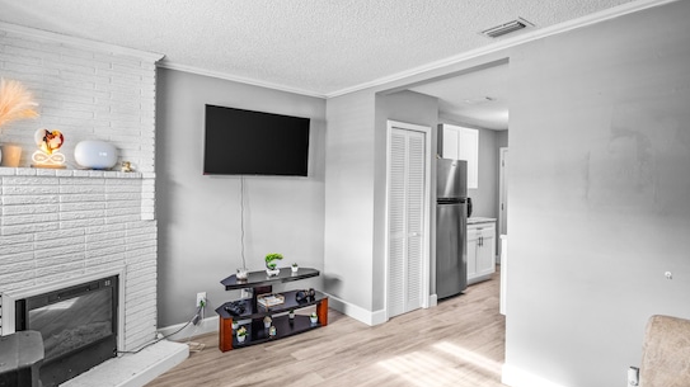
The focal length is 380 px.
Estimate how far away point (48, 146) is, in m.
2.580
